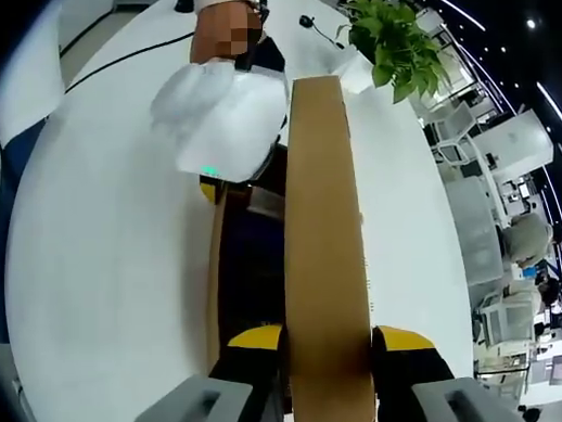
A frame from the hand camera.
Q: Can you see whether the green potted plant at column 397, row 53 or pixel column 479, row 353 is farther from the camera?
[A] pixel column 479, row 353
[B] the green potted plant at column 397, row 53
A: A
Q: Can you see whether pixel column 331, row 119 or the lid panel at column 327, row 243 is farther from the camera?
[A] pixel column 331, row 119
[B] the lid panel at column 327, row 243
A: A
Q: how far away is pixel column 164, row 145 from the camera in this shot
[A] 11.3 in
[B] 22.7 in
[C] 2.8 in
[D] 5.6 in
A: A
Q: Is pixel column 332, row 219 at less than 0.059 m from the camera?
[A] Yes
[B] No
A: B
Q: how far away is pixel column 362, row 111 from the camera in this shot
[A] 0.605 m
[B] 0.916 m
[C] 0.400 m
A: A
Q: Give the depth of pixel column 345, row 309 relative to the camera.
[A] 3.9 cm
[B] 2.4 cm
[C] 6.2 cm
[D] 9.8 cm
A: D
